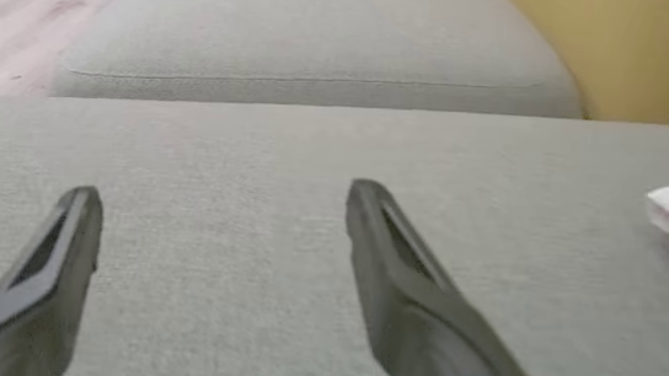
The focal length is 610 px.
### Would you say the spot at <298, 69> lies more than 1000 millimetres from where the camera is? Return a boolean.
false

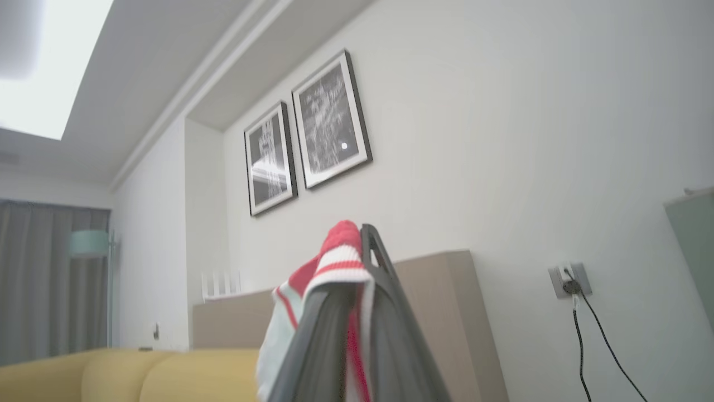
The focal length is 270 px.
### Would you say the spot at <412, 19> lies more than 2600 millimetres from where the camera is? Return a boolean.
false

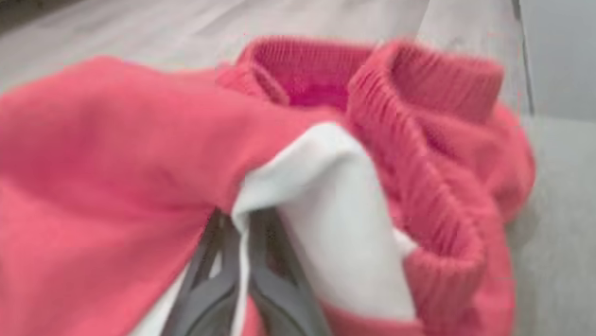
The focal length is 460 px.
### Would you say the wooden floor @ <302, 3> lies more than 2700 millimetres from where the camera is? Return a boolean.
false

